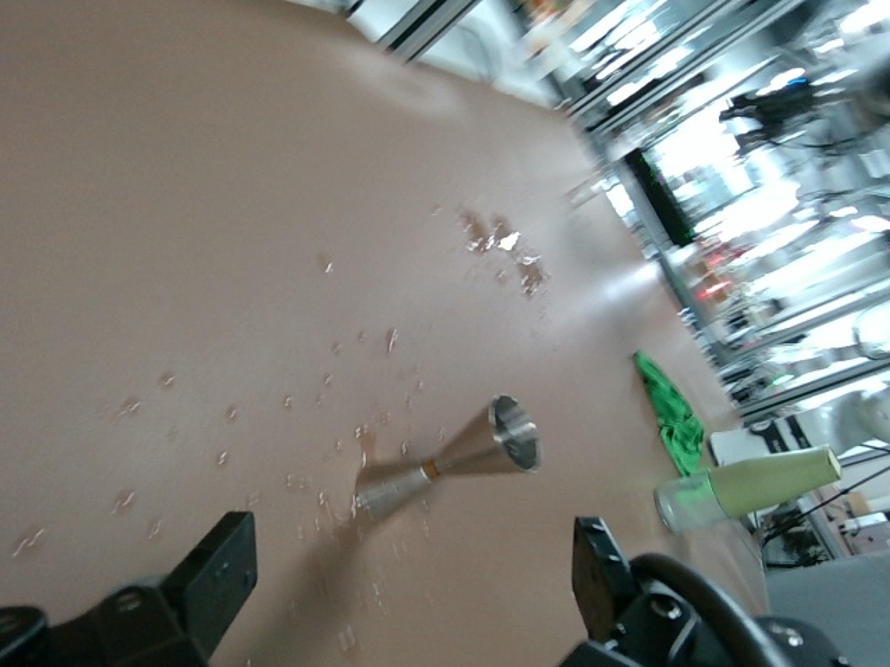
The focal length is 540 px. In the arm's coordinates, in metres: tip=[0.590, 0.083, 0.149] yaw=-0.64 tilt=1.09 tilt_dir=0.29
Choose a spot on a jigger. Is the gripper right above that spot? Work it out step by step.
Jigger: pixel (498, 443)
Where the gripper would land: (180, 623)
Error right in the picture ≈ 0.103 m
Error up in the picture ≈ 0.091 m
Picture right, in the arm's axes = (cos(yaw), sin(yaw)) = (cos(-0.64), sin(-0.64)) = (0.802, -0.597)
Picture up, in the arm's axes = (-sin(yaw), cos(yaw)) = (0.597, 0.802)
Move = error right × picture right + error up × picture up = 0.103 × (0.802, -0.597) + 0.091 × (0.597, 0.802) = (0.137, 0.011) m
Goal = tip + move = (0.590, 0.083) + (0.137, 0.011) = (0.727, 0.094) m
Distance to move = √(0.137² + 0.011²) = 0.137 m
Lined up (within 0.02 m)? 0.137 ≥ 0.02, so no
